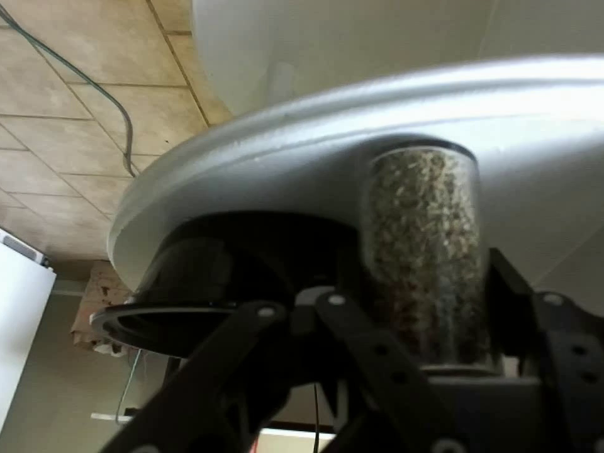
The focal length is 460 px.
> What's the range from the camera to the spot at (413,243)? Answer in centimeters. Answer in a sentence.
Measured from the camera, the spot at (413,243) is 14.2 cm away.
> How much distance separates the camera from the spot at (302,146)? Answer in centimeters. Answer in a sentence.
From the lens, the spot at (302,146) is about 16.8 cm away.
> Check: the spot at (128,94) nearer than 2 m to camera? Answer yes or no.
yes
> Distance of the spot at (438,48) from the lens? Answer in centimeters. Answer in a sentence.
The spot at (438,48) is at a depth of 46.4 cm.
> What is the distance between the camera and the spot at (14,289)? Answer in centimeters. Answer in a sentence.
The camera sees the spot at (14,289) at a depth of 230.0 cm.
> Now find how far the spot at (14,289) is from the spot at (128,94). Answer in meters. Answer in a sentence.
Between the spot at (128,94) and the spot at (14,289), the distance is 1.597 m.
